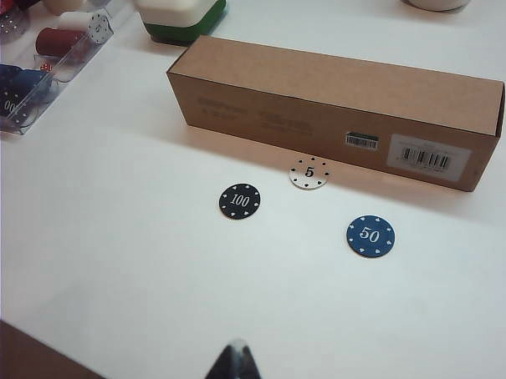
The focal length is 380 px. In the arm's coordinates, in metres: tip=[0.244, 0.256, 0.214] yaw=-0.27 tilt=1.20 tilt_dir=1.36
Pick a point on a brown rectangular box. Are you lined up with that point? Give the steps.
Brown rectangular box: at (334, 93)
Spot straight below the gripper: below the image
Offset right in the image: about 0.041 m
Offset up in the image: about 0.238 m
Image right, in the arm's axes = (cos(yaw), sin(yaw)) = (cos(-0.27), sin(-0.27)) = (0.964, -0.267)
Image up, in the arm's axes = (-sin(yaw), cos(yaw)) = (0.267, 0.964)
Move = offset right * image right + offset up * image up = 0.041 * (0.964, -0.267) + 0.238 * (0.267, 0.964) = (0.103, 0.218) m
Goal = tip + move = (0.244, 0.256) + (0.103, 0.218) = (0.347, 0.474) m
Length of the move = sqrt(0.103^2 + 0.218^2) = 0.241 m
Lined up (within 0.02 m)? 0.241 >= 0.02, so no
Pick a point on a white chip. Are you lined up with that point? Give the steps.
White chip: at (309, 174)
Spot straight below the gripper: below the image
Offset right in the image: about 0.015 m
Offset up in the image: about 0.208 m
Image right, in the arm's axes = (cos(yaw), sin(yaw)) = (cos(-0.27), sin(-0.27)) = (0.964, -0.267)
Image up, in the arm's axes = (-sin(yaw), cos(yaw)) = (0.267, 0.964)
Move = offset right * image right + offset up * image up = 0.015 * (0.964, -0.267) + 0.208 * (0.267, 0.964) = (0.070, 0.197) m
Goal = tip + move = (0.244, 0.256) + (0.070, 0.197) = (0.314, 0.453) m
Length of the move = sqrt(0.070^2 + 0.197^2) = 0.209 m
Lined up (within 0.02 m)? 0.209 >= 0.02, so no
